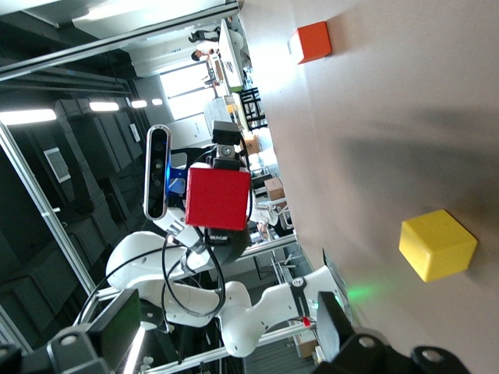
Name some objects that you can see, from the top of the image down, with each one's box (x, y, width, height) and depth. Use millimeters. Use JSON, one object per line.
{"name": "orange cube", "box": [288, 21, 44, 43], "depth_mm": 470}
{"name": "yellow cube", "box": [399, 210, 79, 72], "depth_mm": 282}

